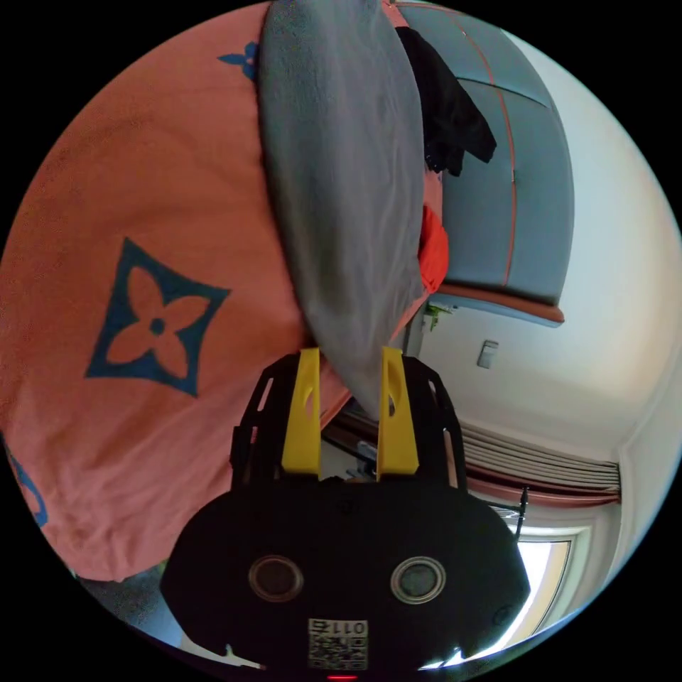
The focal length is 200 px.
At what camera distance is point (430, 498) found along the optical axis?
0.141ft

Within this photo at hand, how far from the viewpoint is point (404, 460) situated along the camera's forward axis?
0.06 m

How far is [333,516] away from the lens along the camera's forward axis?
0.04 meters

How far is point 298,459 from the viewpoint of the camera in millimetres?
60

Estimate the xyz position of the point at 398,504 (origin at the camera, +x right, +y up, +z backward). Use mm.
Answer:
(15, -42, -42)

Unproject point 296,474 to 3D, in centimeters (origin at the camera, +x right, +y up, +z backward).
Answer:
(-1.5, -4.2, -5.8)

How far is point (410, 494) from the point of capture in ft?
0.15

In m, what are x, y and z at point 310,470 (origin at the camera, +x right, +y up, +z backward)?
(-0.011, -0.041, -0.058)

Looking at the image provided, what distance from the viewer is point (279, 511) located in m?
0.04

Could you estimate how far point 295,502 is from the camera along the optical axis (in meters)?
0.04

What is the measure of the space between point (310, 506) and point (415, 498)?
2.9 centimetres

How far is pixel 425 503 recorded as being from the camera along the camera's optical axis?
42 mm

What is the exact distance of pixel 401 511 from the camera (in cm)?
4.1
